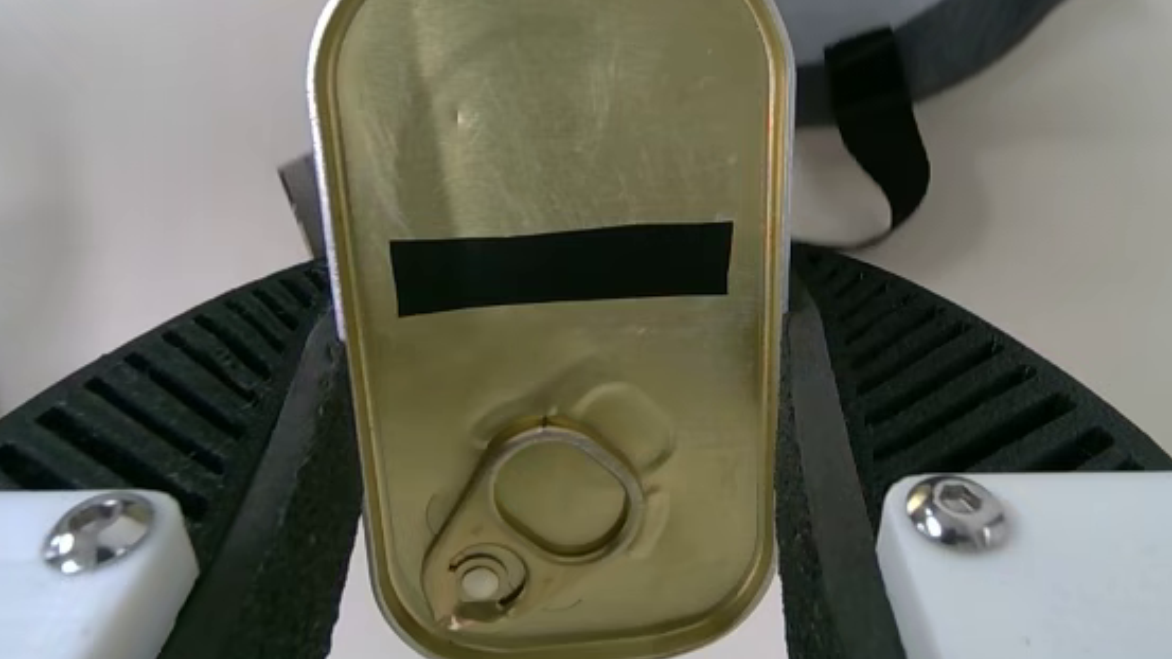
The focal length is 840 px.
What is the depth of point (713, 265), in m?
0.104
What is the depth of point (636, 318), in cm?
10.4
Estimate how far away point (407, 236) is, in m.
0.099
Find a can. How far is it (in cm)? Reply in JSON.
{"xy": [554, 104], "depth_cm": 9.8}
